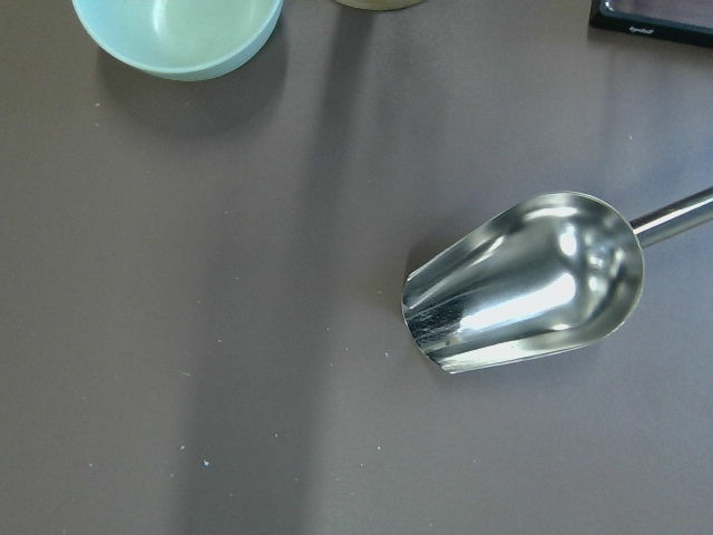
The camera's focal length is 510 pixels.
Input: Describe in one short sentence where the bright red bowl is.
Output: The bowl at the top left is pale blue-green, not bright red.
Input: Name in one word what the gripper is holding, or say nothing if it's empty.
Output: Nothing
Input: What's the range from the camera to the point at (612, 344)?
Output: 35.4 centimeters
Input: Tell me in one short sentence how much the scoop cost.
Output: I can't tell the scoop's price from this photo.
